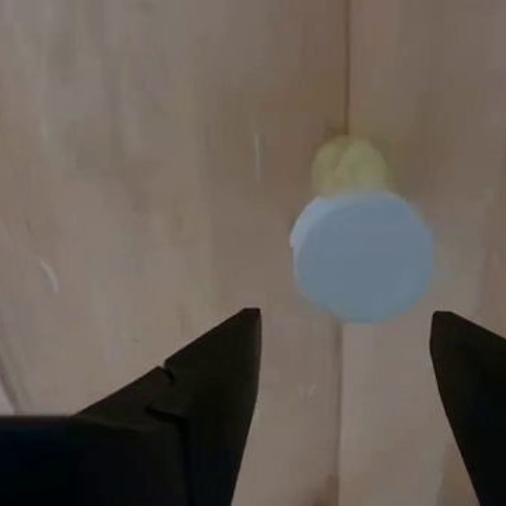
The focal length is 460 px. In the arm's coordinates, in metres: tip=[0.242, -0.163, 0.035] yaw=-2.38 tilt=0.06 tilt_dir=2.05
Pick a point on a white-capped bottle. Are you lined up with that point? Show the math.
White-capped bottle: at (361, 253)
Spot straight below the gripper: (344, 250)
Gap right in the image ≈ 0.000 m
Gap up in the image ≈ 0.023 m
Image right, in the arm's axes = (cos(yaw), sin(yaw)) = (cos(-2.38), sin(-2.38)) = (-0.724, -0.690)
Image up, in the arm's axes = (-sin(yaw), cos(yaw)) = (0.690, -0.724)
Move = gap right × image right + gap up × image up = 0.000 × (-0.724, -0.690) + 0.023 × (0.690, -0.724) = (0.016, -0.017) m
Goal = tip + move = (0.242, -0.163) + (0.016, -0.017) = (0.258, -0.180) m
Distance to move = √(0.016² + (-0.017)²) = 0.023 m
Lined up (within 0.02 m)? 0.023 ≥ 0.02, so no
